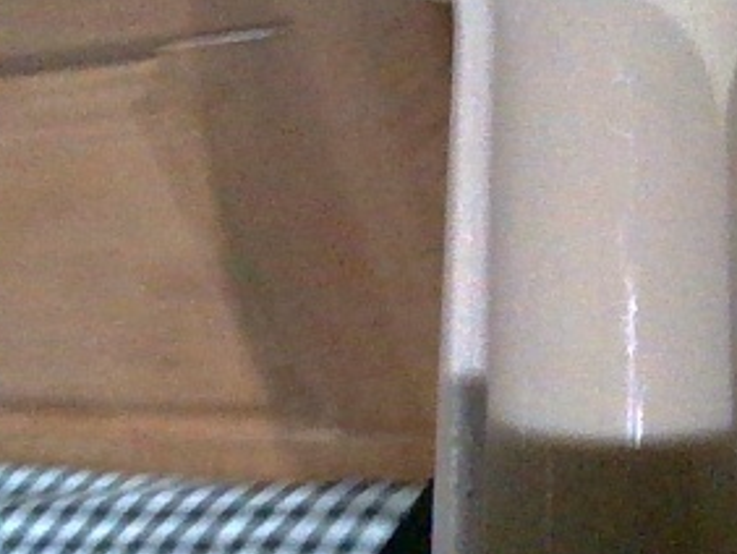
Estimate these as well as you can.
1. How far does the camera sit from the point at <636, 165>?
9.7 centimeters
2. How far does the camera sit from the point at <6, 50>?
51.9 centimeters
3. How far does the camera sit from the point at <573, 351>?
9.0 centimeters
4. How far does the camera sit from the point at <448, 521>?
7.3 centimeters
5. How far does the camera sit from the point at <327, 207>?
50.5 centimeters
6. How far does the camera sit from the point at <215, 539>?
58.2 centimeters
